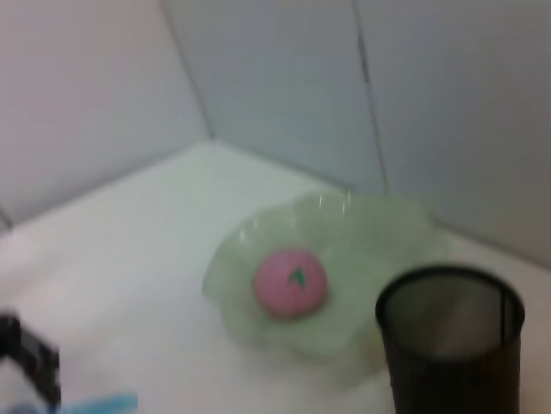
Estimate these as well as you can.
The surface at (154, 195) sits 30 inches from the camera.
Between the surface at (448, 333) and the surface at (201, 266), the one closer to the camera is the surface at (448, 333).
In this image, the depth of the surface at (136, 101) is roughly 33 inches.
The scene depth at the surface at (91, 177) is 33 inches.
The camera sees the surface at (369, 81) at a depth of 21 inches.
The image puts the surface at (117, 323) at a depth of 21 inches.
